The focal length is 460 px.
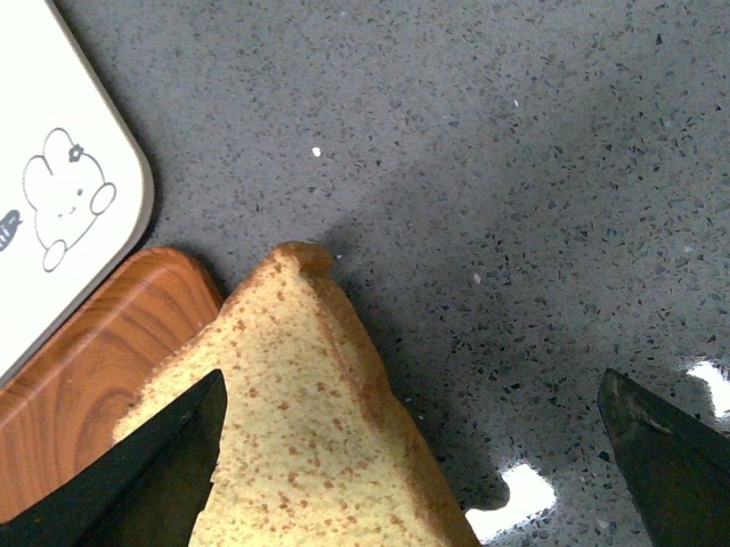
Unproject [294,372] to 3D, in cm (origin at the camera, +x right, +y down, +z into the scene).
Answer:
(-2.2, 2.9, 14.1)

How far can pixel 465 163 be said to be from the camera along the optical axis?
0.542 ft

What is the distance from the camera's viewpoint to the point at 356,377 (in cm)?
13.1

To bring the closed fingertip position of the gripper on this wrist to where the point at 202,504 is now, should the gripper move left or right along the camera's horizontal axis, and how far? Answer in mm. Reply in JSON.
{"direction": "left", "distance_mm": 40}

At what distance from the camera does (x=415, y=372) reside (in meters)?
0.17

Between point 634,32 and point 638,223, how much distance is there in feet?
0.21

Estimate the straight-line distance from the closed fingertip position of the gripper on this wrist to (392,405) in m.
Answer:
0.04

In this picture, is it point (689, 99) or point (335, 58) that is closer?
point (689, 99)

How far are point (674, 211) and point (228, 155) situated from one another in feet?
0.58

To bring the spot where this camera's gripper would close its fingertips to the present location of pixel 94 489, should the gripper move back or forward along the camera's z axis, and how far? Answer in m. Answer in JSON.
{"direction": "back", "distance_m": 0.037}

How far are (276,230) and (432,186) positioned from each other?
70mm

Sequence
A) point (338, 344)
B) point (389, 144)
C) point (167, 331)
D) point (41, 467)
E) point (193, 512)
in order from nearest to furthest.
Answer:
point (193, 512) → point (338, 344) → point (389, 144) → point (167, 331) → point (41, 467)

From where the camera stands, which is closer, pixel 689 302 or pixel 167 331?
pixel 689 302

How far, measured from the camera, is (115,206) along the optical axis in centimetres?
23.2

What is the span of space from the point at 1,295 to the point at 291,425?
0.23 m

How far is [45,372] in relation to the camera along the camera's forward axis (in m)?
0.24

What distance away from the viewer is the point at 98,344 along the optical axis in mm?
228

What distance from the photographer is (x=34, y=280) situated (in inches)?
10.01

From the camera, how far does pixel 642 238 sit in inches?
5.57

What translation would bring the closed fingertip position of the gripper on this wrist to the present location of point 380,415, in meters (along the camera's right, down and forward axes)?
(-0.004, 0.017, 0.030)

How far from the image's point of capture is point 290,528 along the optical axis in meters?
0.14

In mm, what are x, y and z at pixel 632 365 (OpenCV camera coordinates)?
(83, 27, 140)

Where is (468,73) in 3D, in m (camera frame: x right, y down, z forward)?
(0.038, -0.076, 0.168)

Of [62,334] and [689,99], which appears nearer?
[689,99]

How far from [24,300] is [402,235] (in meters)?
0.23

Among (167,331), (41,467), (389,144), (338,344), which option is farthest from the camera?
(41,467)

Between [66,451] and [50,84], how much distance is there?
0.677ft
